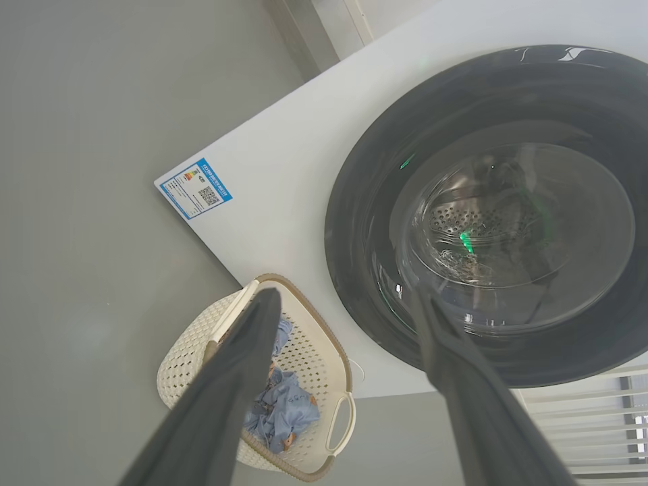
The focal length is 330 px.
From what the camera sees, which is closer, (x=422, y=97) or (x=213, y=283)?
(x=422, y=97)

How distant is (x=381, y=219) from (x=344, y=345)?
310 mm

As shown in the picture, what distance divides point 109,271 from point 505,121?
51.4cm

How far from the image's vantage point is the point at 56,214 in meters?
0.432

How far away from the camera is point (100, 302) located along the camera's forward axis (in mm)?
445

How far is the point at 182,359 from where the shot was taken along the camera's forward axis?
44.5 centimetres

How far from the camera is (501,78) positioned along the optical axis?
293 millimetres

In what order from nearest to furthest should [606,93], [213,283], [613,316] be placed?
[606,93] < [613,316] < [213,283]

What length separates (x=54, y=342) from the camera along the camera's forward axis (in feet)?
1.291

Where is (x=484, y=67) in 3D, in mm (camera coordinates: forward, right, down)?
(294, 149, -163)

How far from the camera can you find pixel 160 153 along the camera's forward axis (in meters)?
0.582

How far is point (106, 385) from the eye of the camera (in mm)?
425

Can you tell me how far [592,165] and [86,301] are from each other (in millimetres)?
615

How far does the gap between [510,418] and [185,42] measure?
33.80 inches

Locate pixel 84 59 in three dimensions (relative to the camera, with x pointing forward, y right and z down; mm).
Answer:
(517, -359, -276)

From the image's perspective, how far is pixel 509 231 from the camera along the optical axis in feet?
1.490

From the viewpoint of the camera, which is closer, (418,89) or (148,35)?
(418,89)
